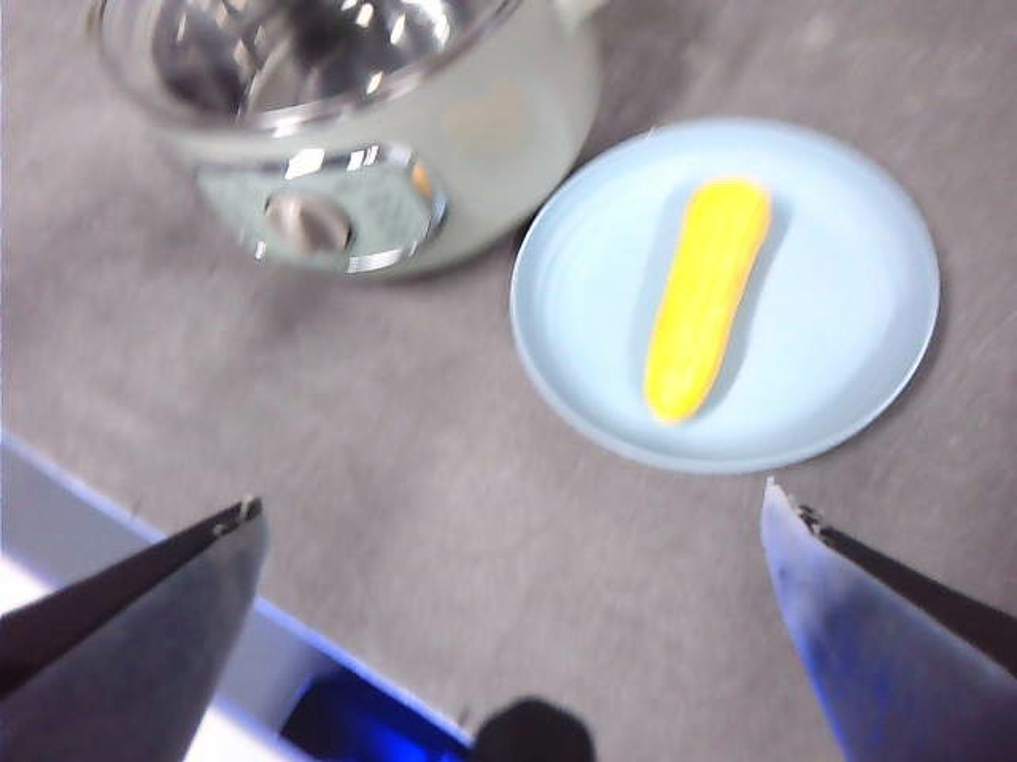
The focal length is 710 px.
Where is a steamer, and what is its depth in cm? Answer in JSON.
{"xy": [367, 143], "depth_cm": 31.7}
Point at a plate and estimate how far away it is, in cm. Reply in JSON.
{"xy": [842, 334], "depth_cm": 35.1}
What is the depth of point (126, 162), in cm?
53.4
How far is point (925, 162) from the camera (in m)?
0.387
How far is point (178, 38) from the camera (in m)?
0.402
